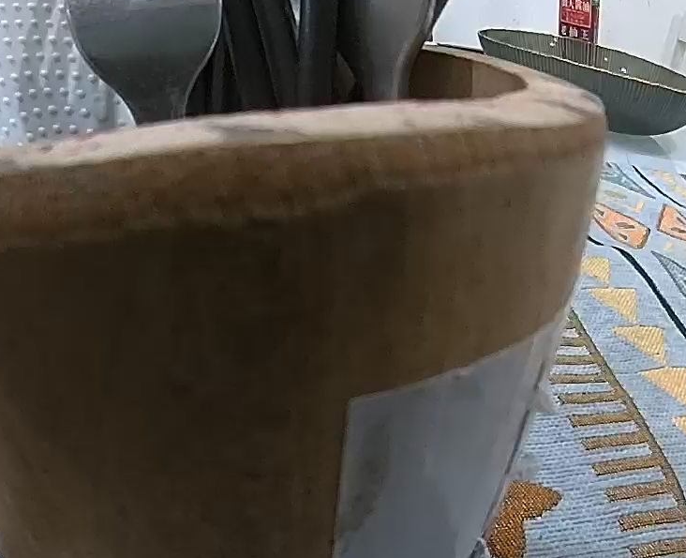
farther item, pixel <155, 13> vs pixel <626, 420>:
Pixel <626, 420>
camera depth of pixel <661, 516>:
14.8 cm
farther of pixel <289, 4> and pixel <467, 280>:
Pixel <289, 4>
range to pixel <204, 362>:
3.4 cm
